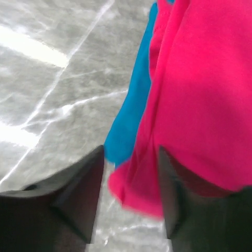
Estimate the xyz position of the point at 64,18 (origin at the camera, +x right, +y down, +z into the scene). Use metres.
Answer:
(-0.065, -0.115, 0.223)

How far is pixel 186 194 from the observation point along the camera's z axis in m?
0.065

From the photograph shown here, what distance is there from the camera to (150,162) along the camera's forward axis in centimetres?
16.7

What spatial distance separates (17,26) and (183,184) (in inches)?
9.24

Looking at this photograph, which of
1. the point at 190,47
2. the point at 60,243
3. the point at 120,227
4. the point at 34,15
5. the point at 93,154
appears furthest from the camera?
the point at 120,227

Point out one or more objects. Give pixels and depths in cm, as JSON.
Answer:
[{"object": "magenta-red shirt", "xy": [228, 94], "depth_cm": 15.8}]

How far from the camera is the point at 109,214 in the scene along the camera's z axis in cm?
27.6

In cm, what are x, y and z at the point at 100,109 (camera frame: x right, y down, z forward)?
(-3.0, -2.0, 24.7)

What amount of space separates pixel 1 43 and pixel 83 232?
0.712ft

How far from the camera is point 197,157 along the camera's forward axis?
16.2 centimetres

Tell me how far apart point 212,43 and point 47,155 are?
213mm

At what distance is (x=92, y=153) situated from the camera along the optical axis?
129 millimetres

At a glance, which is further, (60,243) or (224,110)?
(224,110)

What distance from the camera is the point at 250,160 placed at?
6.33 inches

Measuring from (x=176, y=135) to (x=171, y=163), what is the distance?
2.28 inches

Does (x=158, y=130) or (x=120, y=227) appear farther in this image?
(x=120, y=227)

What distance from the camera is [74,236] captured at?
8.4 centimetres

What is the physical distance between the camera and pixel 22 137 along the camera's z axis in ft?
0.805
